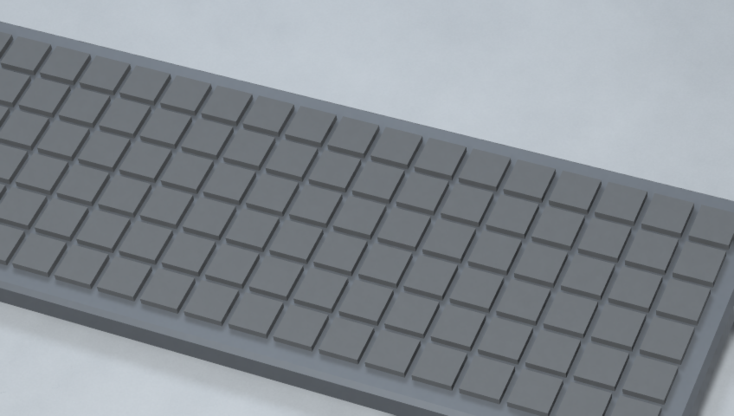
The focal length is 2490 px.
Operator: Quick one: depth of the keyboard located at column 350, row 244 (mm)?
Robot: 970 mm
Operator: What's the distance between the keyboard located at column 350, row 244 and the spot at pixel column 215, row 87 (mm)?
Robot: 108 mm
Operator: What's the depth to the spot at pixel column 117, row 75 (mm)?
Robot: 1042 mm
